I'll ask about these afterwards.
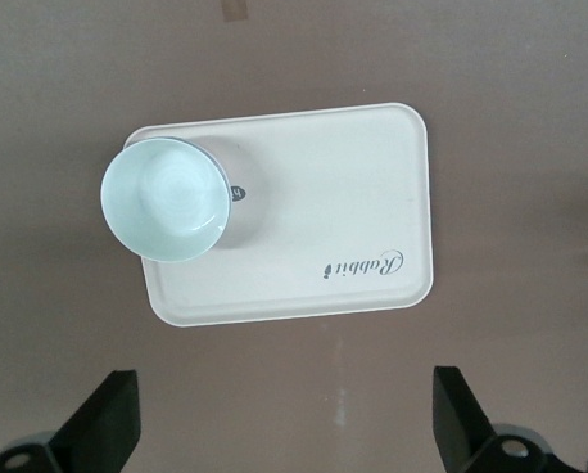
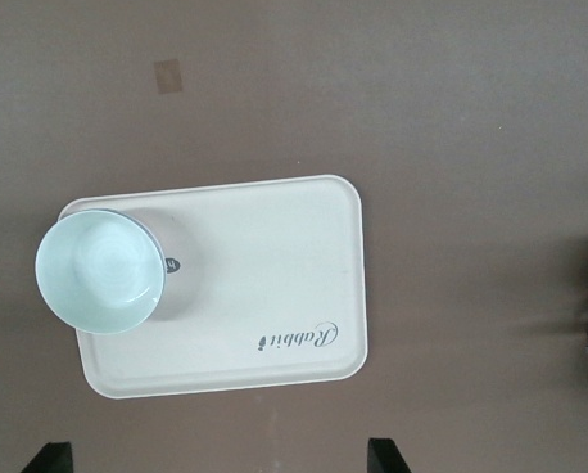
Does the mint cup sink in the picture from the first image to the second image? yes
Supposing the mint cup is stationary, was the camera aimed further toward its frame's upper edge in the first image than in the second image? no
